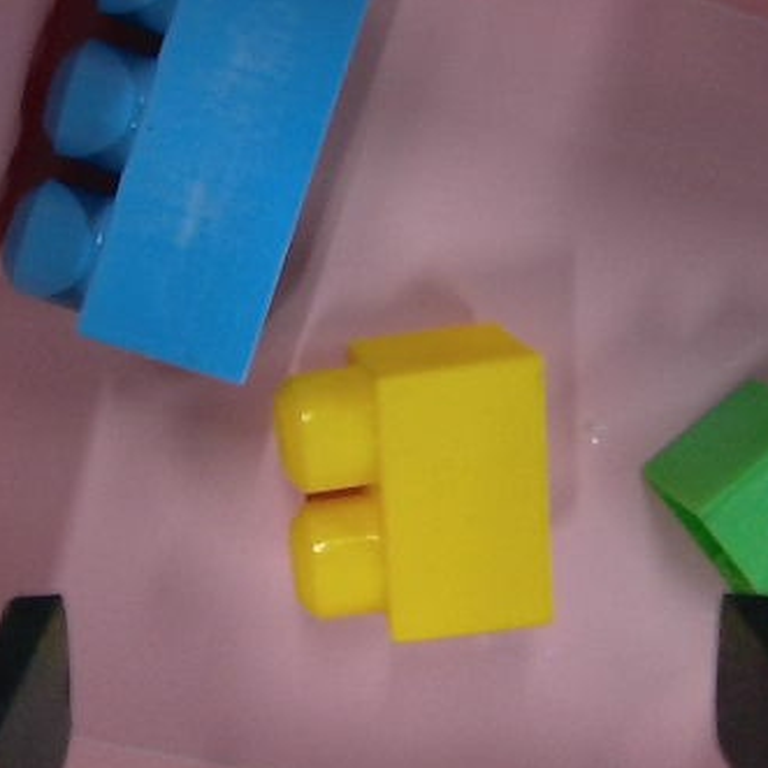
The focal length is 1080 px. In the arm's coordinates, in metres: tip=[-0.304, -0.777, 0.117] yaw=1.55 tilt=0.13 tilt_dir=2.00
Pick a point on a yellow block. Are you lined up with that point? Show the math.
Yellow block: at (416, 446)
Going straight down, the gripper lands at: (335, 465)
Error right in the image ≈ 0.018 m
Error up in the image ≈ 0.004 m
Image right, in the arm's axes = (cos(yaw), sin(yaw)) = (cos(1.55), sin(1.55)) = (0.021, 1.000)
Image up, in the arm's axes = (-sin(yaw), cos(yaw)) = (-1.000, 0.021)
Move = error right × image right + error up × image up = 0.018 × (0.021, 1.000) + 0.004 × (-1.000, 0.021) = (-0.004, 0.018) m
Goal = tip + move = (-0.304, -0.777) + (-0.004, 0.018) = (-0.308, -0.759) m
Distance to move = √((-0.004)² + 0.018²) = 0.018 m
Lined up (within 0.02 m)? 0.018 < 0.02, so yes
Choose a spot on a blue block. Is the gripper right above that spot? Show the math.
Blue block: at (209, 128)
Going straight down, the gripper lands at: (335, 465)
Error right in the image ≈ -0.026 m
Error up in the image ≈ 0.074 m
Image right, in the arm's axes = (cos(yaw), sin(yaw)) = (cos(1.55), sin(1.55)) = (0.021, 1.000)
Image up, in the arm's axes = (-sin(yaw), cos(yaw)) = (-1.000, 0.021)
Move = error right × image right + error up × image up = -0.026 × (0.021, 1.000) + 0.074 × (-1.000, 0.021) = (-0.075, -0.024) m
Goal = tip + move = (-0.304, -0.777) + (-0.075, -0.024) = (-0.379, -0.801) m
Distance to move = √((-0.075)² + (-0.024)²) = 0.079 m
Lined up (within 0.02 m)? 0.079 ≥ 0.02, so no
